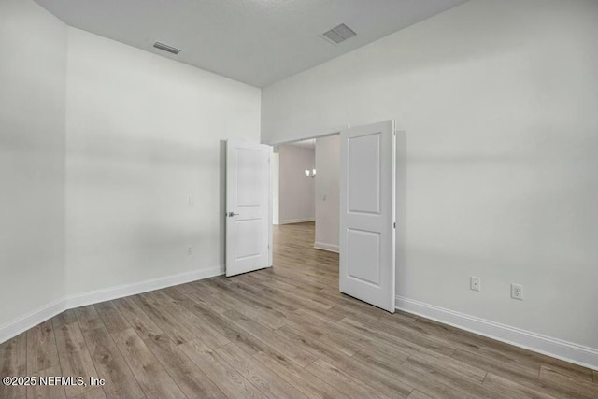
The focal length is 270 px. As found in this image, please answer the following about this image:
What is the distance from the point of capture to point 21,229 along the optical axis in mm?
2580

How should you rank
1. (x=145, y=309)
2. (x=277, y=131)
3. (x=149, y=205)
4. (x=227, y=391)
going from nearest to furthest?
(x=227, y=391) → (x=145, y=309) → (x=149, y=205) → (x=277, y=131)

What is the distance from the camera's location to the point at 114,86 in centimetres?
331

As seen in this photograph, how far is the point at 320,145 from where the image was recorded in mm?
6543

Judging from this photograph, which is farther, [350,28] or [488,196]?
[350,28]

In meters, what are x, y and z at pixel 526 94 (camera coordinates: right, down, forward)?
(1.93, -0.89, 2.32)

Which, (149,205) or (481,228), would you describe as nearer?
(481,228)

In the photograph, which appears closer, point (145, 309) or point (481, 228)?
point (481, 228)

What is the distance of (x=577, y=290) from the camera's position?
2121mm

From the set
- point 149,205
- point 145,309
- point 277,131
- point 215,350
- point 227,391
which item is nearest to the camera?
point 227,391

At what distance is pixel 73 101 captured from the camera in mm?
3051

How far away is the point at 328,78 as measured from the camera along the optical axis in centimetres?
384

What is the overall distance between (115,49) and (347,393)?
14.1 ft

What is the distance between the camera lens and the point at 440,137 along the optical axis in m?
2.80

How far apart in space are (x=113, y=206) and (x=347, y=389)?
320cm

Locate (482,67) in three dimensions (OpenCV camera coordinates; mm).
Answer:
(1700, -1220, 2537)

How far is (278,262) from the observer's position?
5137 mm

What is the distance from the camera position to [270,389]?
5.98 ft

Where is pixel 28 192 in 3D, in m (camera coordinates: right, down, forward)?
(-2.60, -0.06, 2.63)

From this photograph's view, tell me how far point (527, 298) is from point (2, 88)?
490cm

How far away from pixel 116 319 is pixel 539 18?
4754 mm

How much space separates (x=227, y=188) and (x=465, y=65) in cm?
331

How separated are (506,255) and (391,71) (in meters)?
2.25
